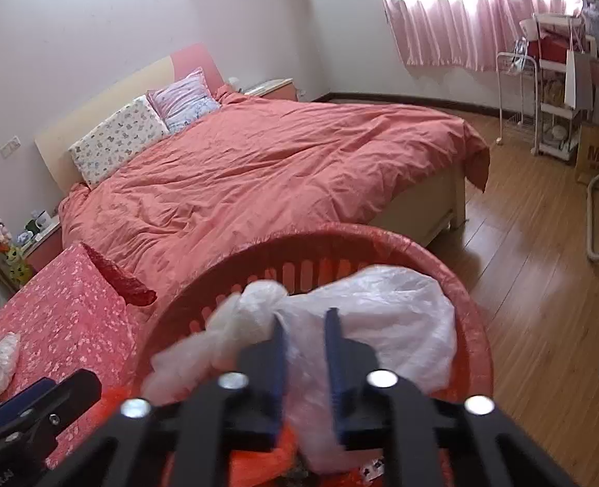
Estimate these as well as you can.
less depth (point (225, 18) vs point (378, 338)): point (378, 338)
less depth (point (215, 98) vs point (270, 80)): point (215, 98)
less depth (point (202, 325) vs point (231, 37)): point (202, 325)
estimated depth of point (359, 65): 8.2 feet
point (215, 98) ↔ point (378, 338) distance: 8.0 feet
3D dist point (359, 65) to point (202, 325): 9.3 feet
